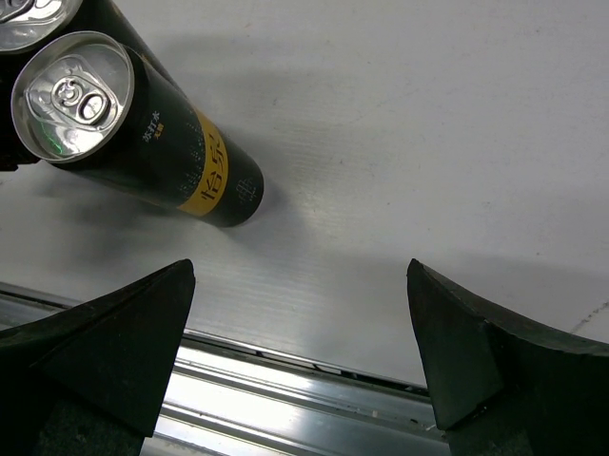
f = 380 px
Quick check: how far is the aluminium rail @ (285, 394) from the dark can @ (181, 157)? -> About 16.5cm.
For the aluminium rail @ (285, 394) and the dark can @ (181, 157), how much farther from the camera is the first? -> About 7.3cm.
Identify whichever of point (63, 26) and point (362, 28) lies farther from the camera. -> Point (362, 28).
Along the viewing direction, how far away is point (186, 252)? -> About 28.0cm.
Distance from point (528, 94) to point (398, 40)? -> About 10.0cm.
